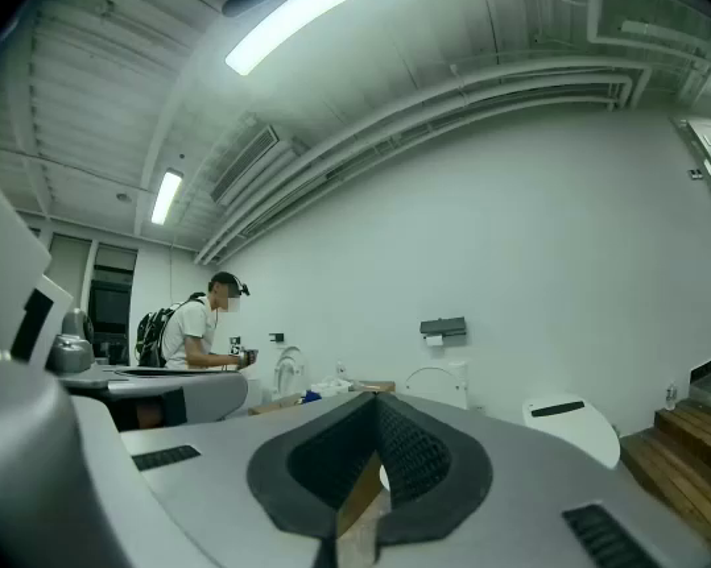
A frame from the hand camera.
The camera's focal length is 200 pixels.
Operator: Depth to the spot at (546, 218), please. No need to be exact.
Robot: Depth: 36 in.
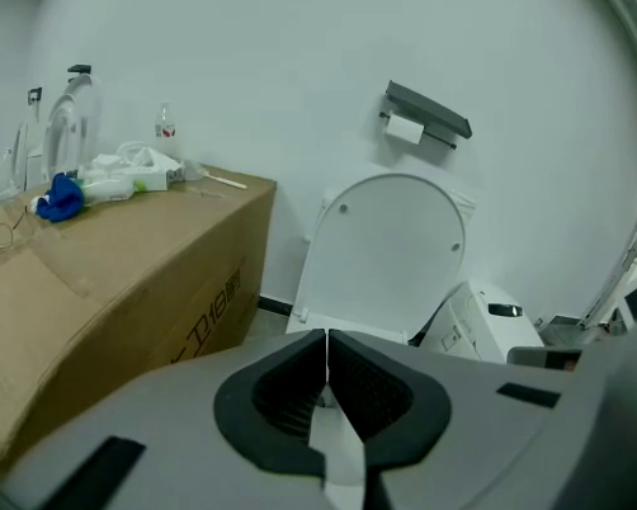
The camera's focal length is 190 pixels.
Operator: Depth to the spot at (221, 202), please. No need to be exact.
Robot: Depth: 17 in.
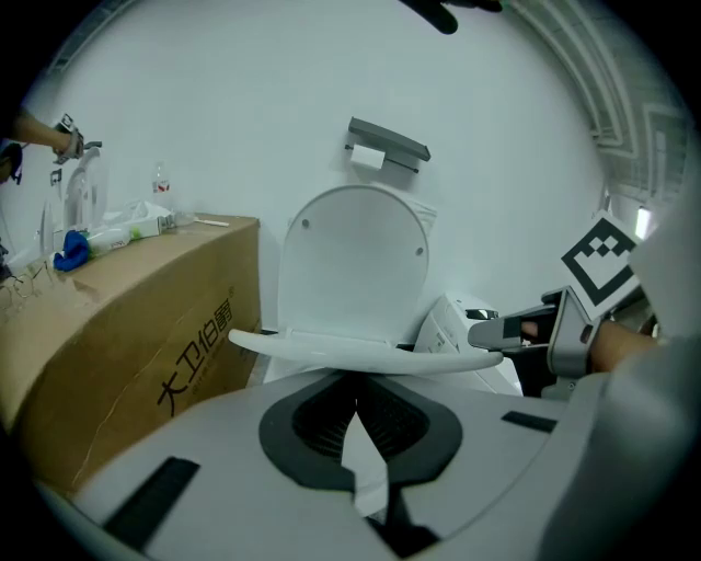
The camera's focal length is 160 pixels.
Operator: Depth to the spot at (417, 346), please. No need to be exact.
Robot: Depth: 33 in.
